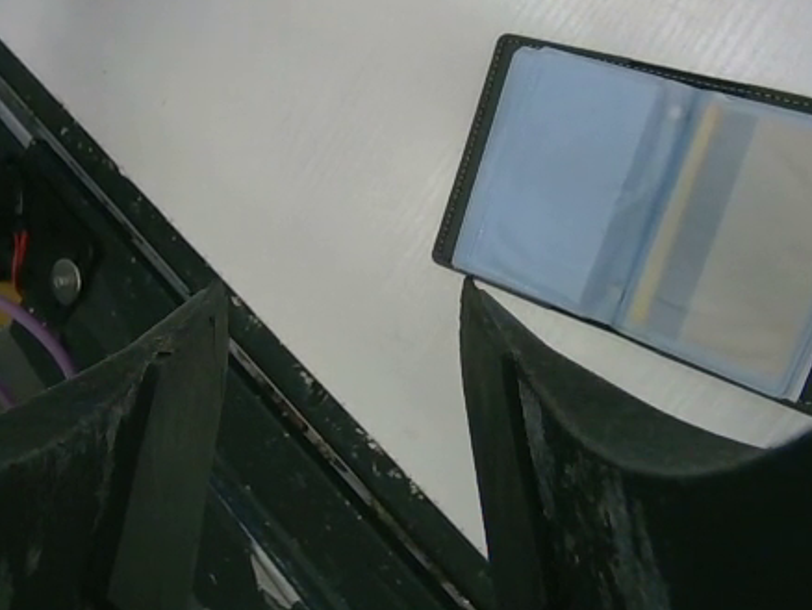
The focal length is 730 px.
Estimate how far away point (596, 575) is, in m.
0.060
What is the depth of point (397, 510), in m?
0.342
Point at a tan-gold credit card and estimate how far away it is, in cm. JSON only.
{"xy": [766, 271], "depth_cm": 25.2}
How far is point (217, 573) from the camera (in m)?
0.401
